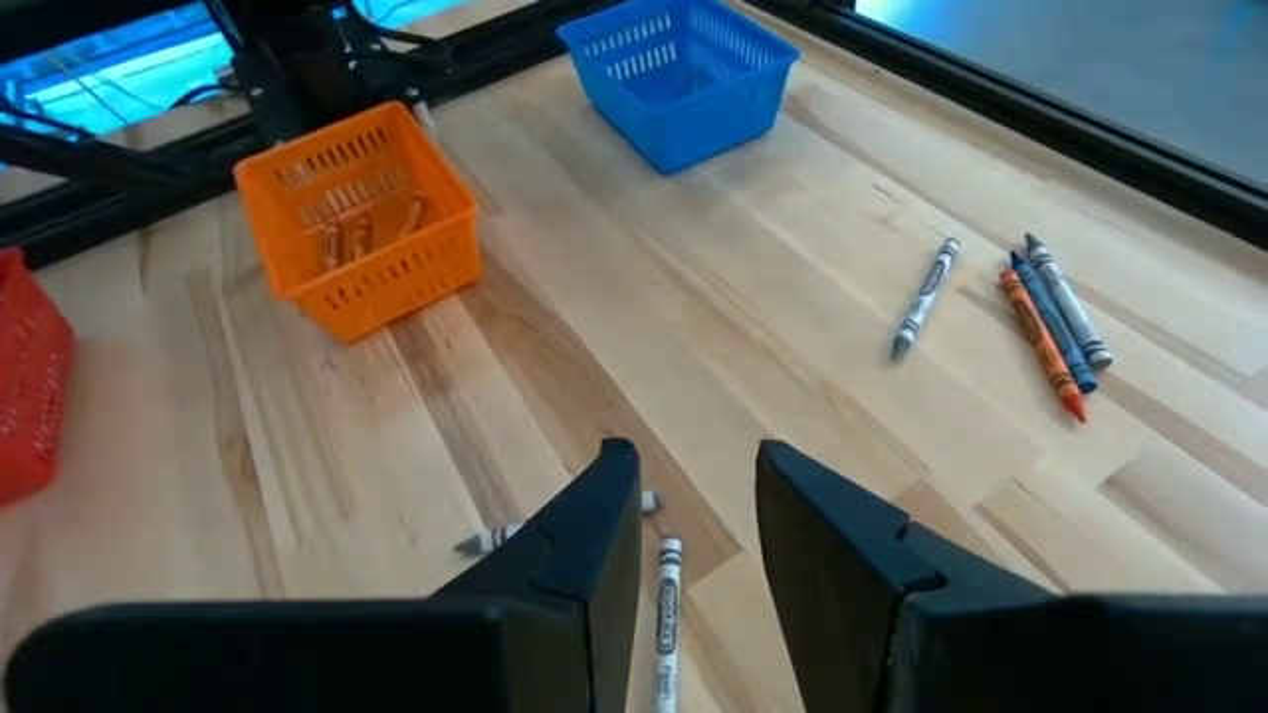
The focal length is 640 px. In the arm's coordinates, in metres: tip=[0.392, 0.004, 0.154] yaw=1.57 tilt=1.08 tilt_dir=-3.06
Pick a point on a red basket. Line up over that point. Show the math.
Red basket: at (36, 337)
Where the gripper would land: (745, 699)
Gap right in the image ≈ -0.378 m
Gap up in the image ≈ 0.185 m
Image right, in the arm's axes = (cos(yaw), sin(yaw)) = (cos(1.57), sin(1.57)) = (0.001, 1.000)
Image up, in the arm's axes = (-sin(yaw), cos(yaw)) = (-1.000, 0.001)
Move = gap right * image right + gap up * image up = -0.378 * (0.001, 1.000) + 0.185 * (-1.000, 0.001) = (-0.185, -0.378) m
Goal = tip + move = (0.392, 0.004) + (-0.185, -0.378) = (0.207, -0.374) m
Distance to move = sqrt((-0.185)^2 + (-0.378)^2) = 0.421 m
Lined up to begin with (within 0.02 m)? 0.421 >= 0.02, so no
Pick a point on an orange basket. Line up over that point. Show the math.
Orange basket: at (363, 177)
Where the gripper would land: (745, 699)
Gap right in the image ≈ -0.232 m
Gap up in the image ≈ 0.332 m
Image right, in the arm's axes = (cos(yaw), sin(yaw)) = (cos(1.57), sin(1.57)) = (0.001, 1.000)
Image up, in the arm's axes = (-sin(yaw), cos(yaw)) = (-1.000, 0.001)
Move = gap right * image right + gap up * image up = -0.232 * (0.001, 1.000) + 0.332 * (-1.000, 0.001) = (-0.332, -0.232) m
Goal = tip + move = (0.392, 0.004) + (-0.332, -0.232) = (0.060, -0.228) m
Distance to move = sqrt((-0.332)^2 + (-0.232)^2) = 0.405 m
Lined up to begin with (within 0.02 m)? 0.405 >= 0.02, so no
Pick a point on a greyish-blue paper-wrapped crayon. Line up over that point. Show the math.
Greyish-blue paper-wrapped crayon: at (1084, 333)
Where the gripper would land: (745, 699)
Gap right in the image ≈ 0.178 m
Gap up in the image ≈ 0.151 m
Image right, in the arm's axes = (cos(yaw), sin(yaw)) = (cos(1.57), sin(1.57)) = (0.001, 1.000)
Image up, in the arm's axes = (-sin(yaw), cos(yaw)) = (-1.000, 0.001)
Move = gap right * image right + gap up * image up = 0.178 * (0.001, 1.000) + 0.151 * (-1.000, 0.001) = (-0.151, 0.178) m
Goal = tip + move = (0.392, 0.004) + (-0.151, 0.178) = (0.241, 0.182) m
Distance to move = sqrt((-0.151)^2 + 0.178^2) = 0.233 m
Lined up to begin with (within 0.02 m)? 0.233 >= 0.02, so no
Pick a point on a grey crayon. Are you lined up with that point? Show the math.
Grey crayon: at (944, 260)
Where the gripper would land: (745, 699)
Gap right in the image ≈ 0.129 m
Gap up in the image ≈ 0.210 m
Image right, in the arm's axes = (cos(yaw), sin(yaw)) = (cos(1.57), sin(1.57)) = (0.001, 1.000)
Image up, in the arm's axes = (-sin(yaw), cos(yaw)) = (-1.000, 0.001)
Move = gap right * image right + gap up * image up = 0.129 * (0.001, 1.000) + 0.210 * (-1.000, 0.001) = (-0.210, 0.129) m
Goal = tip + move = (0.392, 0.004) + (-0.210, 0.129) = (0.182, 0.133) m
Distance to move = sqrt((-0.210)^2 + 0.129^2) = 0.246 m
Lined up (within 0.02 m)? 0.246 >= 0.02, so no
